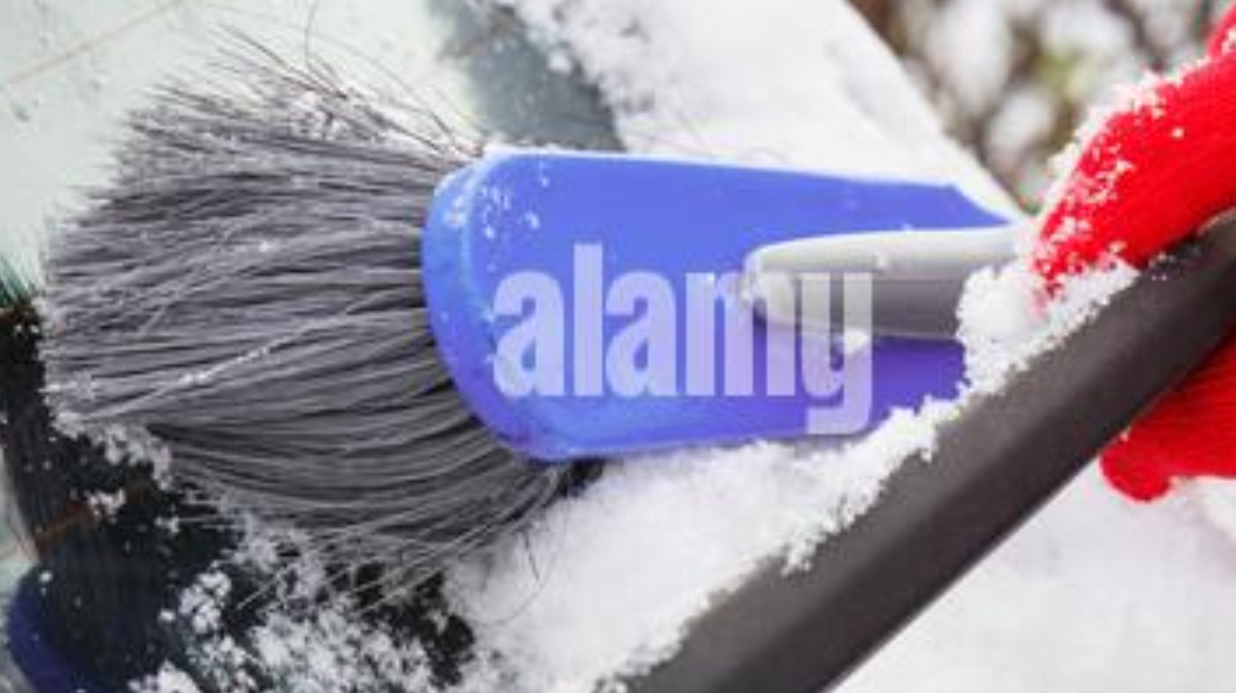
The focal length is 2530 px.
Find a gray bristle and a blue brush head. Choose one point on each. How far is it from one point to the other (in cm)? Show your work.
Gray bristle: at (285, 320), depth ≈ 52.0 cm
Blue brush head: at (656, 299), depth ≈ 54.3 cm
Offset across the image ≈ 7.6 cm
Depth offset = 54.3 − 52.0 = 2.3 cm
Straight-line distance = √(offset across the image² + depth offset²) = √(7.6² + 2.3²) = 7.9 cm
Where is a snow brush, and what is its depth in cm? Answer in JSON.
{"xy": [414, 309], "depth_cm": 52.3}
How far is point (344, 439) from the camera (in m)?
0.524
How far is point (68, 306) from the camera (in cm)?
50.7
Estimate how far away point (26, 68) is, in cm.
51.2
